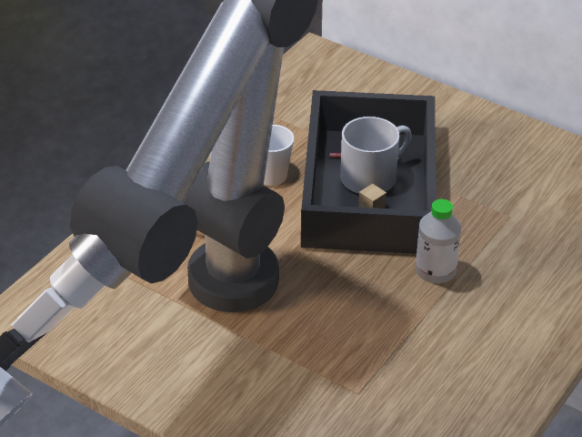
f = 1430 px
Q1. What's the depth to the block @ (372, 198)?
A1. 221 centimeters

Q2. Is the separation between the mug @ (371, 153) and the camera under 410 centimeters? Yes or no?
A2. yes

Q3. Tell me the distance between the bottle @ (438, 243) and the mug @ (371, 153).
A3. 21 centimeters

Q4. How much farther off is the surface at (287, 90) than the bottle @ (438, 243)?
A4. 41 centimeters

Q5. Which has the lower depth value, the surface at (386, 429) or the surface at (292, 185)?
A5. the surface at (386, 429)

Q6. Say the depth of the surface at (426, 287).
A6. 211 centimeters

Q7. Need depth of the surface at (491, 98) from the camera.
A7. 253 centimeters

